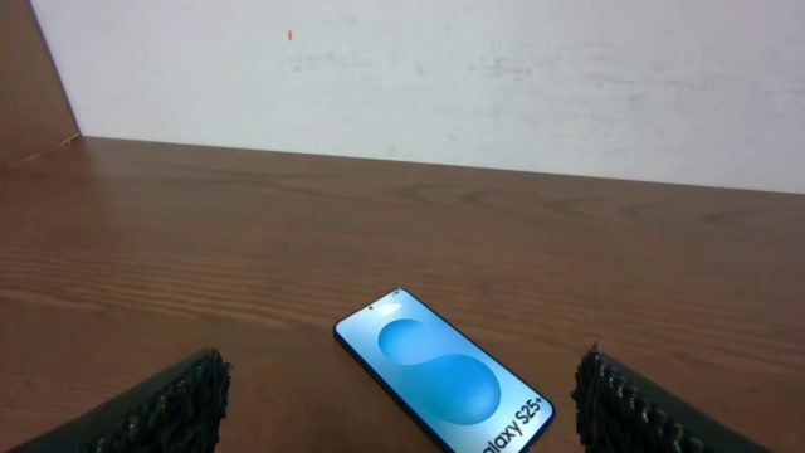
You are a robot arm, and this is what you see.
**Question:** i need the depth for the phone @ (482, 413)
Reply in plain English.
**Answer:** Looking through the camera, the phone @ (482, 413) is about 25.9 centimeters away.

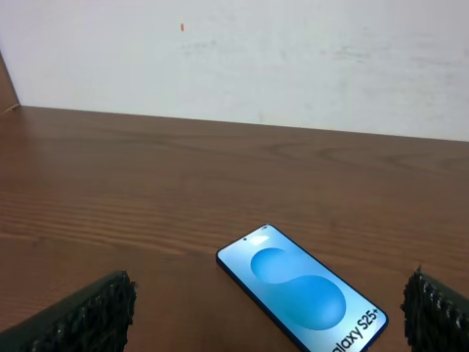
**Question:** i need the depth for the phone @ (329, 319)
Reply in plain English.
**Answer:** Looking through the camera, the phone @ (329, 319) is about 26.1 centimeters away.

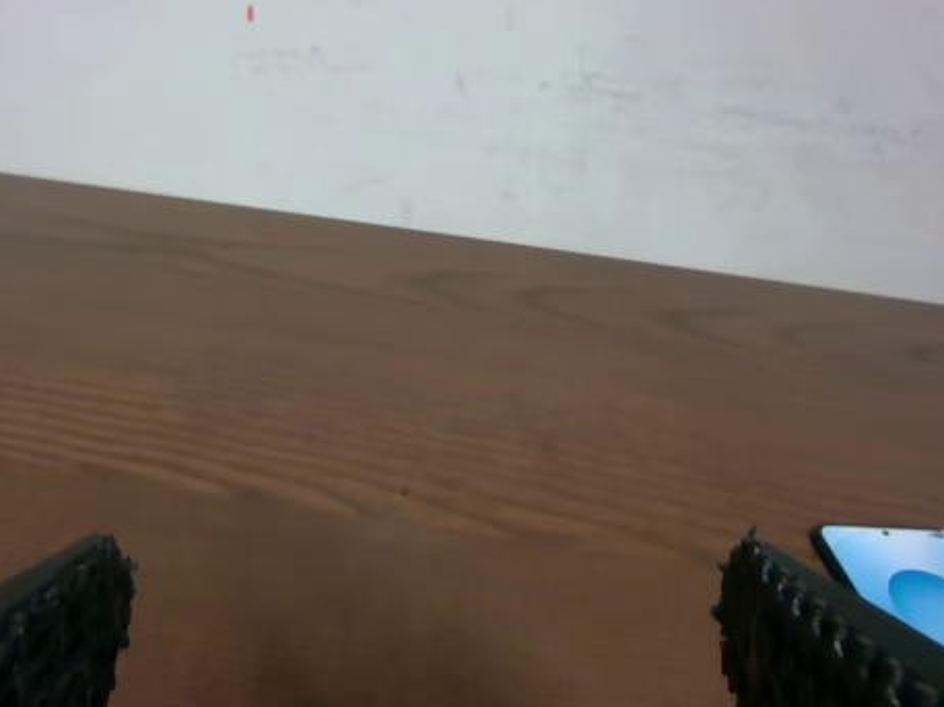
**Question:** i need the depth for the phone @ (909, 569)
Reply in plain English.
**Answer:** Looking through the camera, the phone @ (909, 569) is about 31.7 centimeters away.

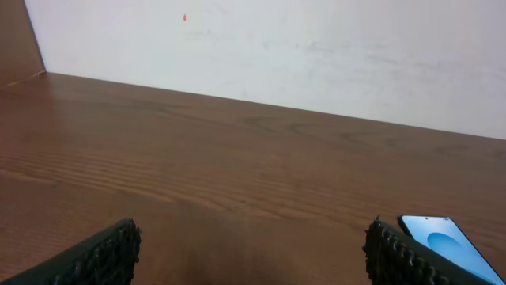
**Question:** i need the depth for the phone @ (435, 230)
Reply in plain English.
**Answer:** Looking through the camera, the phone @ (435, 230) is about 32.1 centimeters away.

